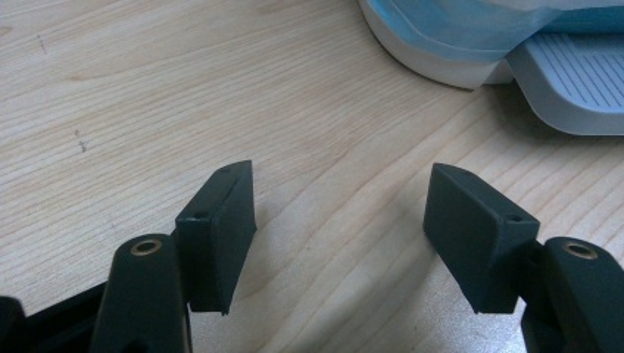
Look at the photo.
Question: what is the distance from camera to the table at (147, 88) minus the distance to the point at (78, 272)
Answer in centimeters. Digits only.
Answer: 3.6

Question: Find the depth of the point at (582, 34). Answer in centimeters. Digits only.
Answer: 10.7

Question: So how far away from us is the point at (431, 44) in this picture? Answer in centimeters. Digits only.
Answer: 11.3

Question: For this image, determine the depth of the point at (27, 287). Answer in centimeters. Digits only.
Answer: 9.5

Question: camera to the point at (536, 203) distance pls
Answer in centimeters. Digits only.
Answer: 11.0

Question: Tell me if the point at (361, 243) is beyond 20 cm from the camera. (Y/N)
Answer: N.

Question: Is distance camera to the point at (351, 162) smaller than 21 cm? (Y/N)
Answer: Y.

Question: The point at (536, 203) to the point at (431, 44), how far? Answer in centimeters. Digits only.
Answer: 6.7

